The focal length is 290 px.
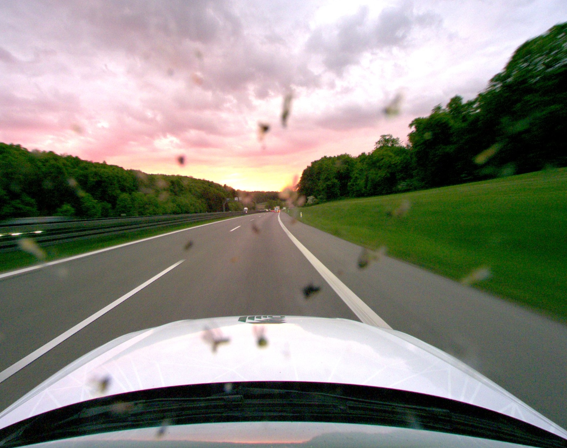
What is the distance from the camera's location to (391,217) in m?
17.3

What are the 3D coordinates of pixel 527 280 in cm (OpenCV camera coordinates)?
(419, 95, 547)

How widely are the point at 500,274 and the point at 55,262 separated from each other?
37.0 ft

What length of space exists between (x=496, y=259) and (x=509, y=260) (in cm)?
52

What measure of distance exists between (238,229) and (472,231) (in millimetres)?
15307

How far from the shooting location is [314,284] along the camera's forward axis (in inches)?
235

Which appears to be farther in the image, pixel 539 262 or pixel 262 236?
pixel 262 236

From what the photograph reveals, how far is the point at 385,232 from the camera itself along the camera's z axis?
1421cm

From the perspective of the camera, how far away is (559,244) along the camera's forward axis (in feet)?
22.9

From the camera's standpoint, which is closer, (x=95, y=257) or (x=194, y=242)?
(x=95, y=257)

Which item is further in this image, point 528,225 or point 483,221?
point 483,221

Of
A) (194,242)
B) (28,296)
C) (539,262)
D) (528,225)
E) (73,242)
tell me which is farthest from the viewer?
(194,242)

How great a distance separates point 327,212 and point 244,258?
23992 millimetres

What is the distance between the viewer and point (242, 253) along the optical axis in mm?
10116

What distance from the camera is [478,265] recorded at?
663cm

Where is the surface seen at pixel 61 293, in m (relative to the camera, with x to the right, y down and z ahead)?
(-4.19, 1.30, 5.10)

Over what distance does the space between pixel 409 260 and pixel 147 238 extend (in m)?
13.2

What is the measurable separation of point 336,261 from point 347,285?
100 inches

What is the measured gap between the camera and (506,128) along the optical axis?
6063 centimetres

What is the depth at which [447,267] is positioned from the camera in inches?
284

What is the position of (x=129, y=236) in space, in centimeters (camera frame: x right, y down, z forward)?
(-869, 71, 1535)

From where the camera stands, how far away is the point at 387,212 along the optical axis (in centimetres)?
1831

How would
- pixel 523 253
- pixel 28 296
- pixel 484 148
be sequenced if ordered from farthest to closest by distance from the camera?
1. pixel 484 148
2. pixel 523 253
3. pixel 28 296
